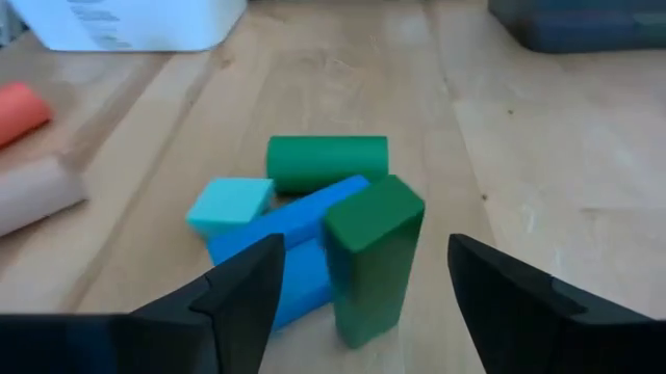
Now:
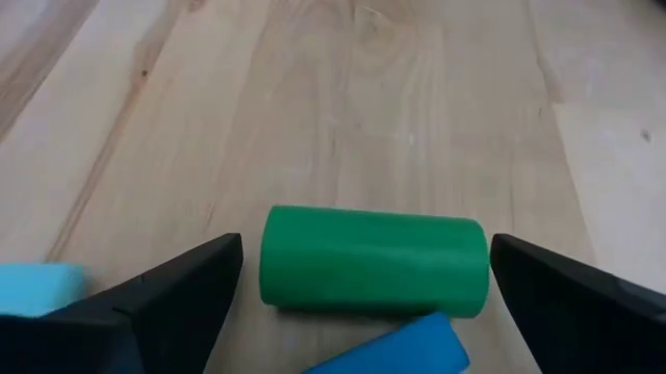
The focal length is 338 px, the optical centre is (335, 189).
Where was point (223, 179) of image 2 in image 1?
[242, 148]
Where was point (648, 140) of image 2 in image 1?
[512, 114]
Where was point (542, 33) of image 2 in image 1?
[448, 66]
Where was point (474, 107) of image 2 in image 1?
[400, 105]
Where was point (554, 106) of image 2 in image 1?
[453, 102]
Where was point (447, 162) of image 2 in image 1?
[382, 132]
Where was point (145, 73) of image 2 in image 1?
[191, 102]
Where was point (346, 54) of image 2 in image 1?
[319, 84]
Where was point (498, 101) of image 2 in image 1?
[417, 101]
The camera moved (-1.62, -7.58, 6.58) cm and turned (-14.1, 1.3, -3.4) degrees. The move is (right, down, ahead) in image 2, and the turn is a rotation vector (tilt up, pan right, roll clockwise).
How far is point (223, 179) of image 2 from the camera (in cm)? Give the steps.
Match in image 1: (242, 148)
Lens distortion: small
With the camera's turn undone = (242, 148) rotated by (14.1, -1.3, 3.4) degrees = (233, 52)
Disparity in y = 52 − 179 = -127 px
Pixels from centre = 52 − 189 = -137 px
Depth = (focal length × move down − pixels from centre × move ahead) ÷ disparity = (338 × (-7.58) − (-137) × 6.58) ÷ (-127) = (-2562.04 − (-901.46)) ÷ (-127) = -1660.58 ÷ (-127) = 13.1 cm
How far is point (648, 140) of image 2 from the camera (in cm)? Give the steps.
Match in image 1: (512, 114)
Lens distortion: small
With the camera's turn undone = (512, 114) rotated by (14.1, -1.3, 3.4) degrees = (524, 33)
Disparity in x = 524 − 648 = -124 px
Pixels from centre = 524 − 335 = 189 px
Depth = (focal length × move right − pixels from centre × move ahead) ÷ disparity = (338 × (-1.62) − 189 × 6.58) ÷ (-124) = (-547.56 − 1243.62) ÷ (-124) = -1791.18 ÷ (-124) = 14.4 cm
